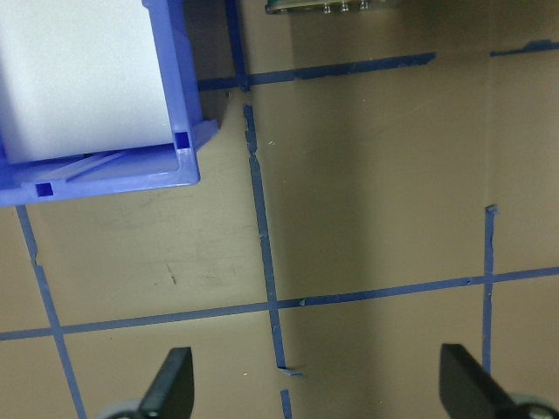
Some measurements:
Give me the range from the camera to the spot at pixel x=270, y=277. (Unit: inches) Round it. 17
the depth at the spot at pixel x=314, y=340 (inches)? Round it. 18
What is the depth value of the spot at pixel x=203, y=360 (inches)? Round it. 18
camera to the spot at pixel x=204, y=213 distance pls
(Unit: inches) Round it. 16
